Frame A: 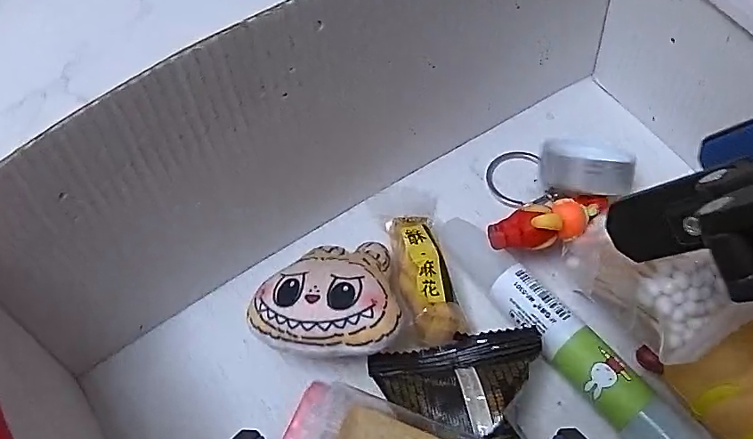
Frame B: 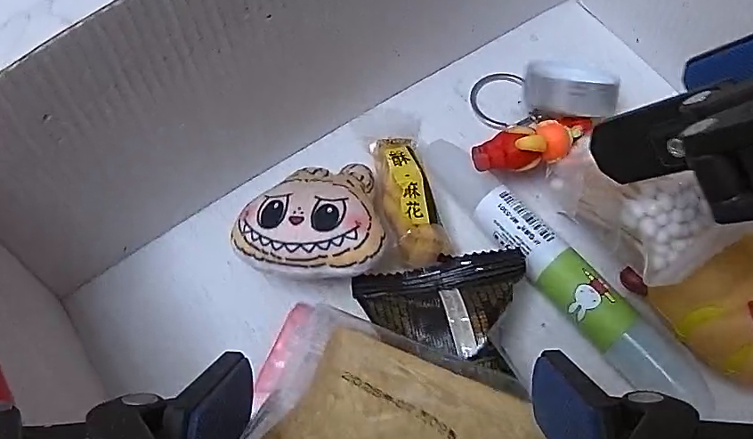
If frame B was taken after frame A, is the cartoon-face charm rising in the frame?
yes
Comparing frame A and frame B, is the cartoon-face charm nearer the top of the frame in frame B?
yes
